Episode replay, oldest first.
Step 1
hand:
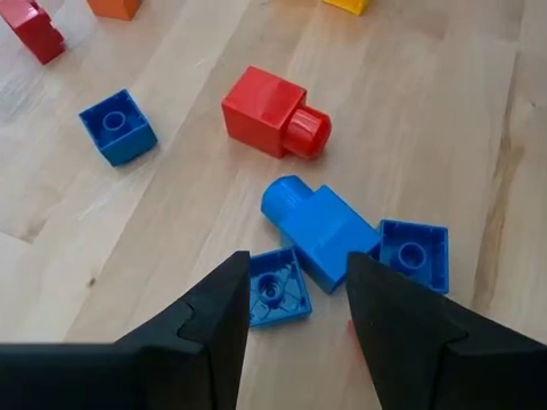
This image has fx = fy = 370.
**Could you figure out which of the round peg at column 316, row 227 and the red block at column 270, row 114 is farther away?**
the red block

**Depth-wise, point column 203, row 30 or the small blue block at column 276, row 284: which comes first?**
the small blue block at column 276, row 284

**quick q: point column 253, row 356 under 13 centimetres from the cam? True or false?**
false

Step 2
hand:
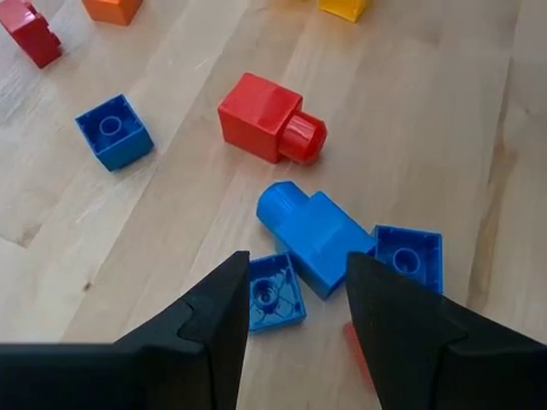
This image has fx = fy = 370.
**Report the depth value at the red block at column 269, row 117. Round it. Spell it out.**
twenty centimetres

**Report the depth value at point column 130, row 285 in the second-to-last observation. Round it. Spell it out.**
nineteen centimetres

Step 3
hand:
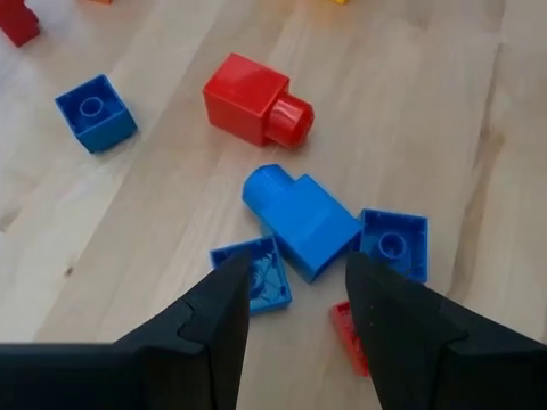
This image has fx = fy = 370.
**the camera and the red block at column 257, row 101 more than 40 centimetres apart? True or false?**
false

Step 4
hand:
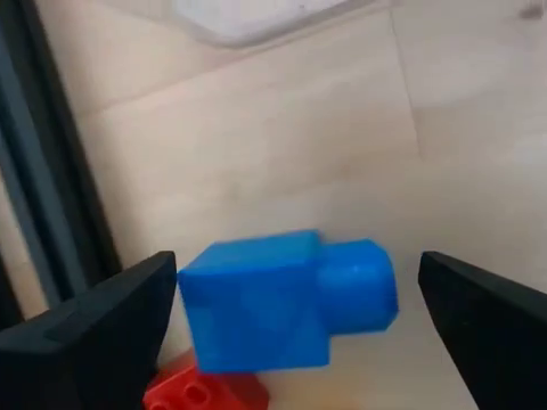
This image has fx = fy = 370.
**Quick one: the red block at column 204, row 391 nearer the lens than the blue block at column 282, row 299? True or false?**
false

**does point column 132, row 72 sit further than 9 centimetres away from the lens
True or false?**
true

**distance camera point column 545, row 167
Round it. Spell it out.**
eleven centimetres

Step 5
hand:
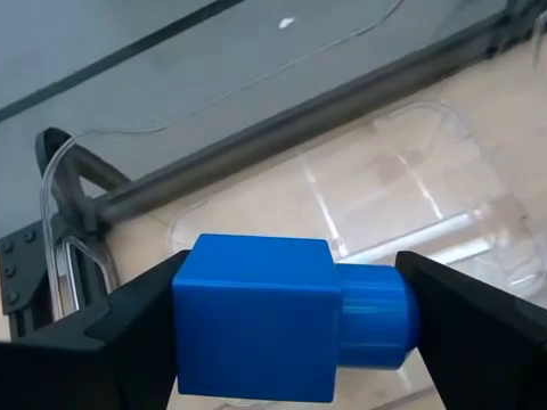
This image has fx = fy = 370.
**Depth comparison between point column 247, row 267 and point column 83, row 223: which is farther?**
point column 83, row 223

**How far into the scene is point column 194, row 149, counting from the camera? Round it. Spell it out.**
twenty-eight centimetres

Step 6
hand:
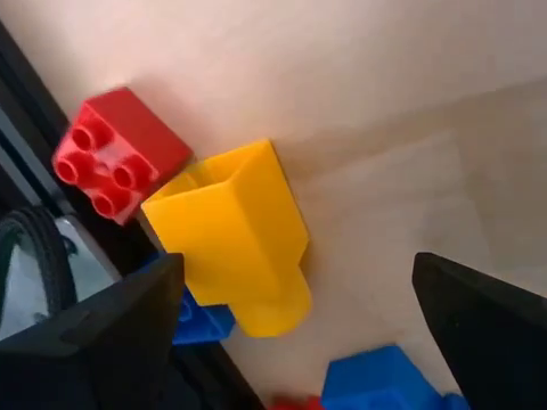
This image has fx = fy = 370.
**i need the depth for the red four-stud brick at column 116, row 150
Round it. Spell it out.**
eleven centimetres

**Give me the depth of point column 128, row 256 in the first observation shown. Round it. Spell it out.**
twenty centimetres

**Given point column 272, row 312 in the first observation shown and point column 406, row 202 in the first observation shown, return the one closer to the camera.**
point column 272, row 312 in the first observation shown

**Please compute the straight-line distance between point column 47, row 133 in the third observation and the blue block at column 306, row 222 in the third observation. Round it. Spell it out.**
seventeen centimetres

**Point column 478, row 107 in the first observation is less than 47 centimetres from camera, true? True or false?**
true

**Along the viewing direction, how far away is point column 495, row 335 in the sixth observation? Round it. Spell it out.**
seven centimetres

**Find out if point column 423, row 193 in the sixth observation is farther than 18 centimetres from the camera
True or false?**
false

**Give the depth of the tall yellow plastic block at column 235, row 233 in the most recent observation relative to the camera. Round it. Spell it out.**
ten centimetres

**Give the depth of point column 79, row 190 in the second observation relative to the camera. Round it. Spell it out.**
twenty-two centimetres

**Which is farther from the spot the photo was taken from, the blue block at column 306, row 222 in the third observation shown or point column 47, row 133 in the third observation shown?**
point column 47, row 133 in the third observation shown

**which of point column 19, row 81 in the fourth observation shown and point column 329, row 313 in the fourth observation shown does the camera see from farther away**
point column 19, row 81 in the fourth observation shown

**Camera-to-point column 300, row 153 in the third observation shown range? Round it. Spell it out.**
twenty-two centimetres

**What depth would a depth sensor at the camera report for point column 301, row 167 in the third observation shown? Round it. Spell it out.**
twenty-two centimetres

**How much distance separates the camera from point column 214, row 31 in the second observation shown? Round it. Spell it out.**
twenty-seven centimetres

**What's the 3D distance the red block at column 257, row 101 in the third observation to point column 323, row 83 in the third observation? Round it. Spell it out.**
six centimetres

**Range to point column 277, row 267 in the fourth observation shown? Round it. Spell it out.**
nine centimetres

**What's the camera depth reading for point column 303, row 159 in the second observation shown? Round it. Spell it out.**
twenty-one centimetres

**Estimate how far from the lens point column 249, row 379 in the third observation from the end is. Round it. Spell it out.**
thirteen centimetres

